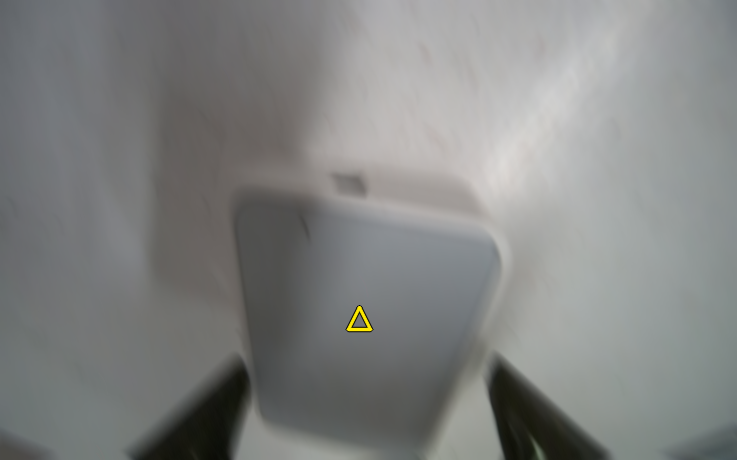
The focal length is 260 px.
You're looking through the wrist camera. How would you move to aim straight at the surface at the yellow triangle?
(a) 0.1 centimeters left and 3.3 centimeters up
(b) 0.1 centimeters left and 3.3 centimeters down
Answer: (a) 0.1 centimeters left and 3.3 centimeters up
